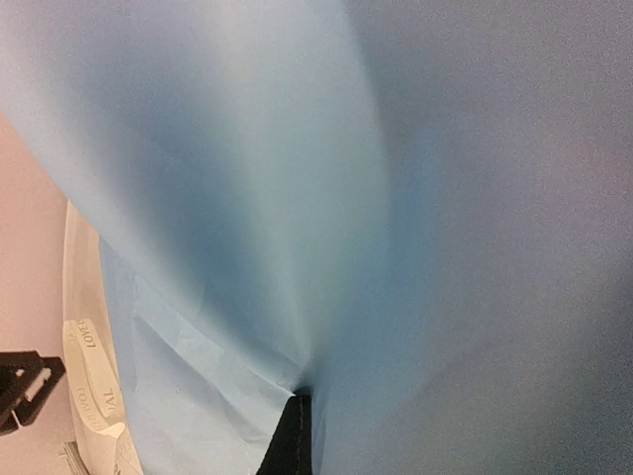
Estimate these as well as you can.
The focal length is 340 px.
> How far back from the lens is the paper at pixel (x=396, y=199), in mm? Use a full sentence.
The estimated depth of the paper at pixel (x=396, y=199) from the camera is 99 millimetres.
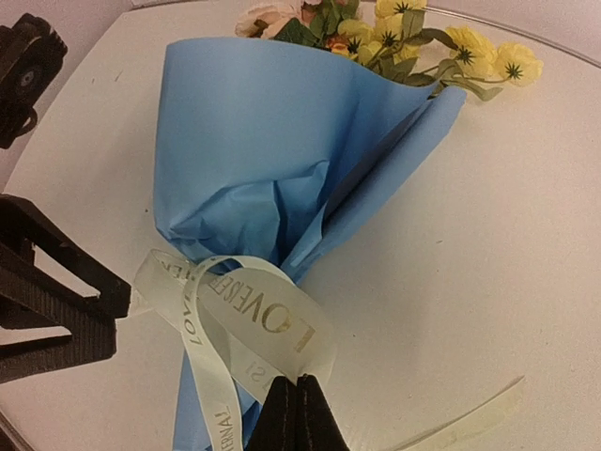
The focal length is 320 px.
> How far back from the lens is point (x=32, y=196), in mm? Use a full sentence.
The estimated depth of point (x=32, y=196) from the camera is 359 millimetres.
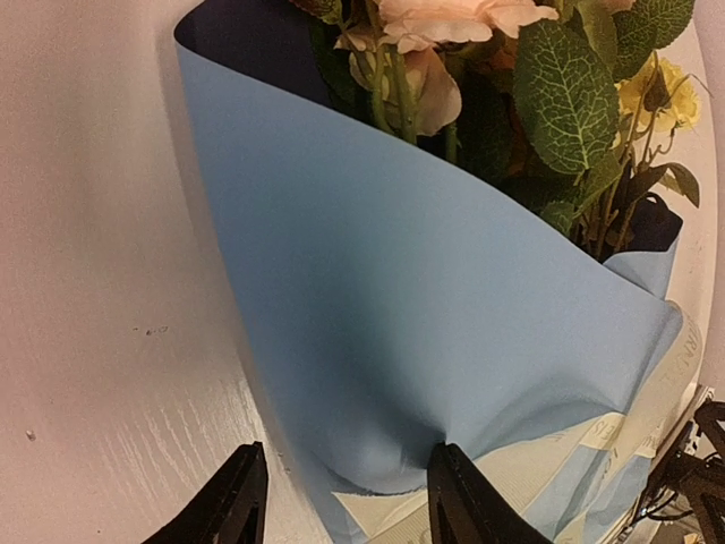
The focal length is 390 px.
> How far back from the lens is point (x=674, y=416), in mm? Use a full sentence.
The estimated depth of point (x=674, y=416) from the camera is 406 millimetres.
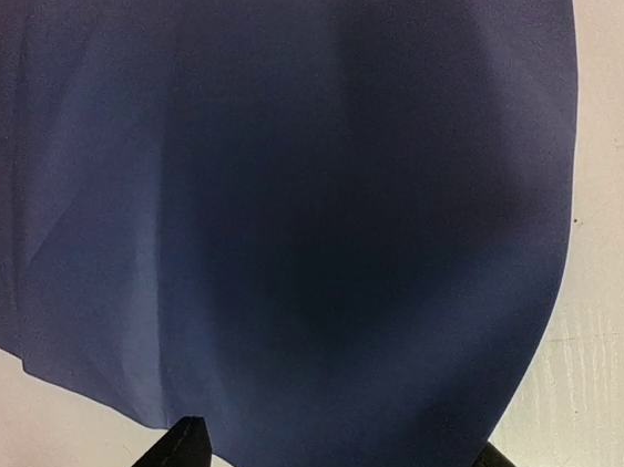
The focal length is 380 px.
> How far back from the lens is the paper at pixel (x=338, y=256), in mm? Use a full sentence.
The estimated depth of the paper at pixel (x=338, y=256) from the camera is 118 millimetres.
